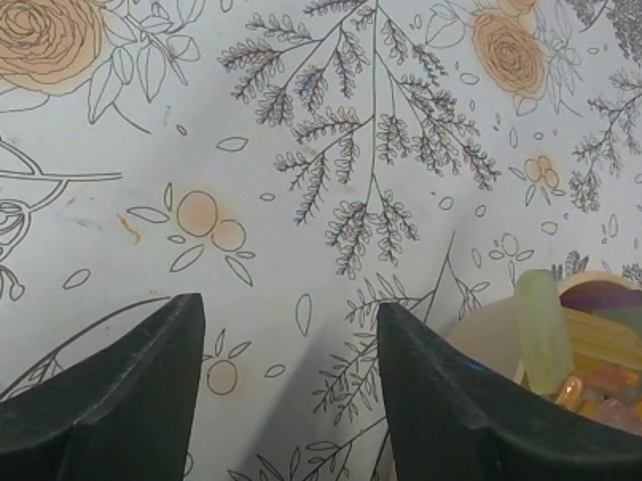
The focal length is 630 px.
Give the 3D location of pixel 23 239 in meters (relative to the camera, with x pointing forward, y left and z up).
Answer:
(0.137, 0.067, 0.000)

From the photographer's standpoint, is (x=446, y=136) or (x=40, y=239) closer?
(x=40, y=239)

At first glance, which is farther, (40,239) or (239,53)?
(239,53)

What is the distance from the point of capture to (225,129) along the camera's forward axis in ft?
0.570

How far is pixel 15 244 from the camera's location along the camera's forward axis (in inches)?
5.36

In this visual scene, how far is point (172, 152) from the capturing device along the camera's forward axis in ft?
0.536

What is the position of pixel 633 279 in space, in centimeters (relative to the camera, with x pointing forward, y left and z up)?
(25.0, -12.3, -1.5)

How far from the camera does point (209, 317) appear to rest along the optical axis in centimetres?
15.5

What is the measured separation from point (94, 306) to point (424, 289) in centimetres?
9.9

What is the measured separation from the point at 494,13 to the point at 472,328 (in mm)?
144

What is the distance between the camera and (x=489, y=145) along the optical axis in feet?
0.755

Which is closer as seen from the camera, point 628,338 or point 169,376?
point 169,376

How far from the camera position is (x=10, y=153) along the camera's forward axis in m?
0.142

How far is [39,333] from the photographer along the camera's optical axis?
0.133m

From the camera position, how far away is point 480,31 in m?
0.248

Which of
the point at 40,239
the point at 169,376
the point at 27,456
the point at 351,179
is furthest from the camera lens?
the point at 351,179

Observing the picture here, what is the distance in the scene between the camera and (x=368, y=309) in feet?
0.592

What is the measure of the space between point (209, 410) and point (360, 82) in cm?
11.6

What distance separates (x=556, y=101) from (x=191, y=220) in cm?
17.3

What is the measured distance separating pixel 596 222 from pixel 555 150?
32mm

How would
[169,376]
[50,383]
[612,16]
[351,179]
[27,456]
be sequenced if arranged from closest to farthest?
[27,456]
[50,383]
[169,376]
[351,179]
[612,16]

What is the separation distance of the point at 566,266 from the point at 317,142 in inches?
4.22

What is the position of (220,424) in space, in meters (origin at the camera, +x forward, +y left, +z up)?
(0.148, 0.024, -0.044)
